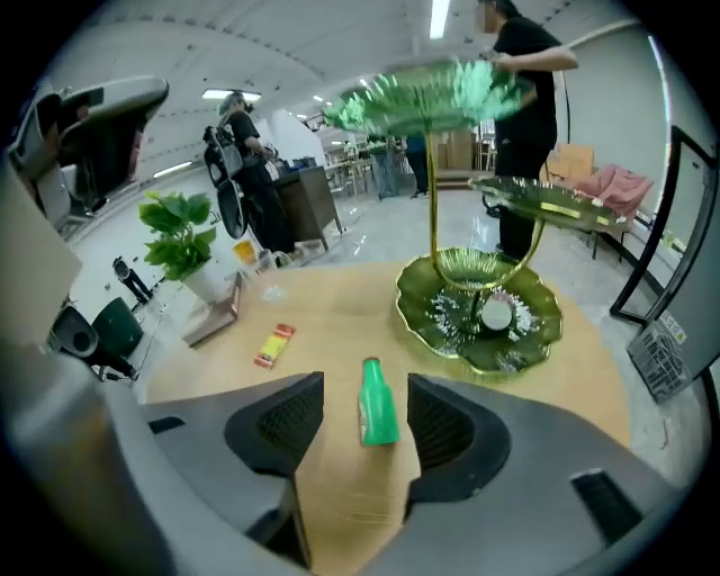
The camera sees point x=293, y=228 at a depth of 1508 mm.
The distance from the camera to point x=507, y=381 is 146 mm.
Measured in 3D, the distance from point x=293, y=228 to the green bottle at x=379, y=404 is 1671 mm.
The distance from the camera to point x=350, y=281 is 353 mm.
